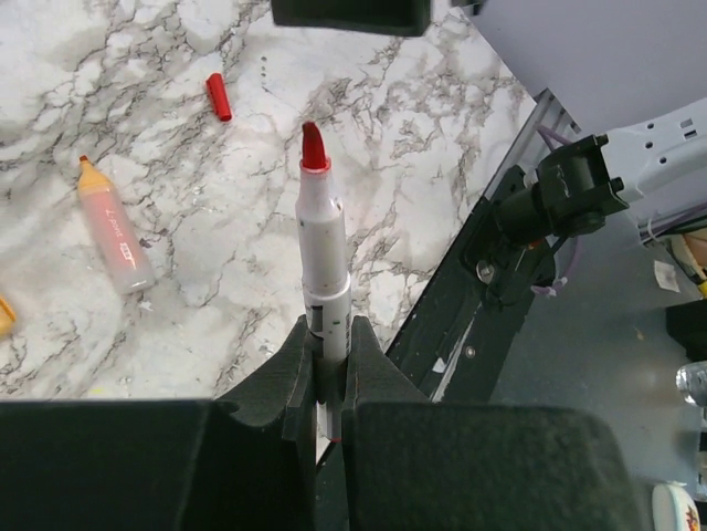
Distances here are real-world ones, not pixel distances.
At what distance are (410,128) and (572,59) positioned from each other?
33.7 centimetres

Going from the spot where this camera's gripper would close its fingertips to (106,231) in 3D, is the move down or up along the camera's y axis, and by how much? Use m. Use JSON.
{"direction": "up", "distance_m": 0.046}

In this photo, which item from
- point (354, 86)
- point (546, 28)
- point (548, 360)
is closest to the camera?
point (354, 86)

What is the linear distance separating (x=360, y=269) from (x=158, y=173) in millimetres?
191

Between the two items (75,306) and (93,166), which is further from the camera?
(93,166)

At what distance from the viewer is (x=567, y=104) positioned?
2.296 feet

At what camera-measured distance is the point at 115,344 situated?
28.9 cm

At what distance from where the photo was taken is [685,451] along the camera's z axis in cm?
62.2

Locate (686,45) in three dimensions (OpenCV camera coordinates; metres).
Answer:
(0.440, -0.300, 0.573)

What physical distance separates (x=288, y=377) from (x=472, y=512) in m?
0.066

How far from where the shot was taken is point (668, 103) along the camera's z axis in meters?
0.627

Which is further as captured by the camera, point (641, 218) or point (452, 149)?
point (641, 218)

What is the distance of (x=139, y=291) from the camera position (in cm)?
30.6

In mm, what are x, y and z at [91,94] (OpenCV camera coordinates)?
(-203, -134, 327)

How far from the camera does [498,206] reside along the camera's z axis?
1.756ft

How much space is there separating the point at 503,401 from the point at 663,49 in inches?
20.89

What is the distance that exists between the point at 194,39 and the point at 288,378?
1.314ft

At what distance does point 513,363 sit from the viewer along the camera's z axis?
0.484m

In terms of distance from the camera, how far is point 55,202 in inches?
11.55

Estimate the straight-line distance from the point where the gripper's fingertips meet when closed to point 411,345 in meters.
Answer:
0.281

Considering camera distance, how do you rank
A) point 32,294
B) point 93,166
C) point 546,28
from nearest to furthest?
point 32,294, point 93,166, point 546,28

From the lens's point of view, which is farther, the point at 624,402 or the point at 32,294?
the point at 624,402

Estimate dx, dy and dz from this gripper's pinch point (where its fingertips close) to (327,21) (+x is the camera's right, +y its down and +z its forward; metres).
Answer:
(-0.007, -0.131, 0.045)

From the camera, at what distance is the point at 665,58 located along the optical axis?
592 mm

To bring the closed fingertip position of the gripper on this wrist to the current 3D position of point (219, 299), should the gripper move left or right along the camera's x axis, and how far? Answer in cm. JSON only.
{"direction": "left", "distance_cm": 10.0}

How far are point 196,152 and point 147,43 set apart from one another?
0.103m

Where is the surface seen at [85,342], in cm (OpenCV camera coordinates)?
(-17.7, 4.7, 28.0)
